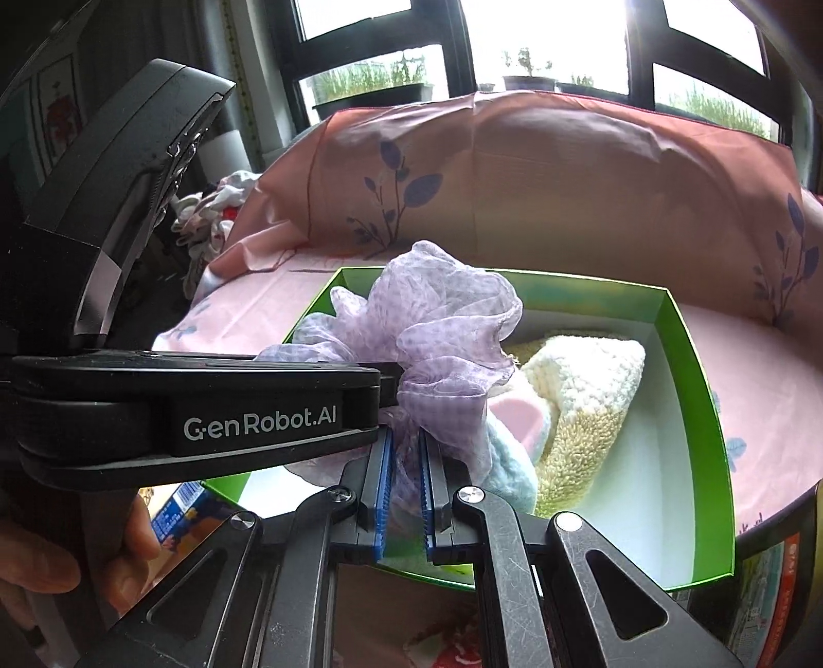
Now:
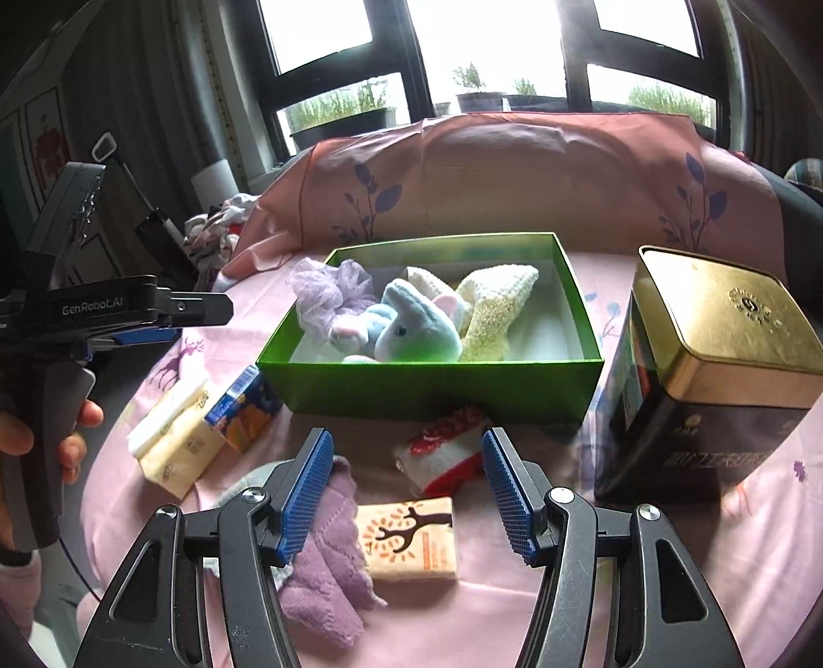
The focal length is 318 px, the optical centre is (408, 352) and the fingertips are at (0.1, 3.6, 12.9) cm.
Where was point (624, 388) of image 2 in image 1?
[748, 598]
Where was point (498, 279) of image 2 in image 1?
[597, 371]
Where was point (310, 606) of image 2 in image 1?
out of view
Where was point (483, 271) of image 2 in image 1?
[568, 341]
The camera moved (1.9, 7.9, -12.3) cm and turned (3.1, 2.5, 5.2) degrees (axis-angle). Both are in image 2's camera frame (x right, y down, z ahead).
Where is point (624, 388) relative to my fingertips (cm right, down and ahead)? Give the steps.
In image 1: (748, 598)
Lens distortion: too large to triangulate
Depth ≈ 15.6 cm
Right of the camera ≈ 12.8 cm
Down from the camera ≈ 2.1 cm
Offset = (right, down, depth) - fingertips = (12.8, 2.1, 15.6) - (0.1, 3.6, 12.9) = (12.7, -1.5, 2.7) cm
Between the fingers? no
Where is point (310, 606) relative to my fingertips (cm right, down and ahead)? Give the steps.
In image 1: out of view, so can't triangulate
Depth ≈ 13.1 cm
Right of the camera ≈ -5.6 cm
Down from the camera ≈ 14.5 cm
Offset = (right, down, depth) - fingertips = (-5.6, 14.5, 13.1) - (0.1, 3.6, 12.9) = (-5.7, 10.9, 0.2) cm
Between the fingers? no
